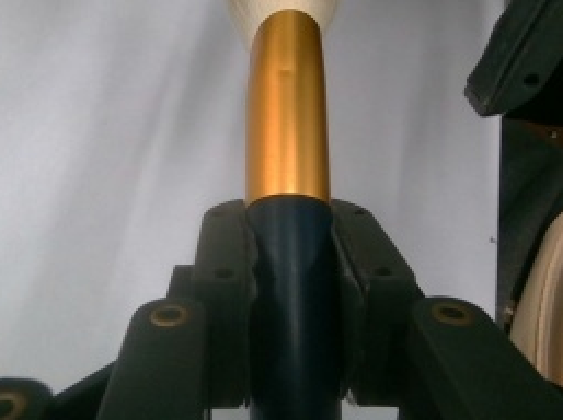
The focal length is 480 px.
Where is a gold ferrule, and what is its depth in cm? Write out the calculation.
Location: (285, 117)
Edge pixels: (248, 108), (325, 108)
Apparent size = 325 - 248 = 77 px
True size ~ 1.5 cm
Distance = focal length * true size / apparent size = 480 * 1.5 / 77 = 9.4 cm
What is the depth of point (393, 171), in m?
0.194
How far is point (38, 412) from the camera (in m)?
0.056
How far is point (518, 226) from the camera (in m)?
0.285
